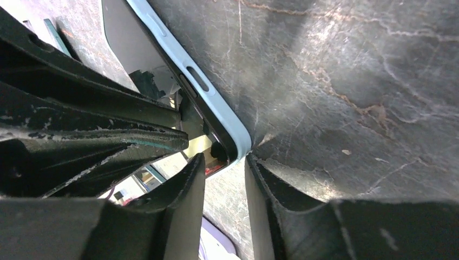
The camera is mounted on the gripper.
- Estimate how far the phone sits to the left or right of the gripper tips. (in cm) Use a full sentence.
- I need to move sideways to line up with the phone, and the move is 3.5 centimeters to the left.
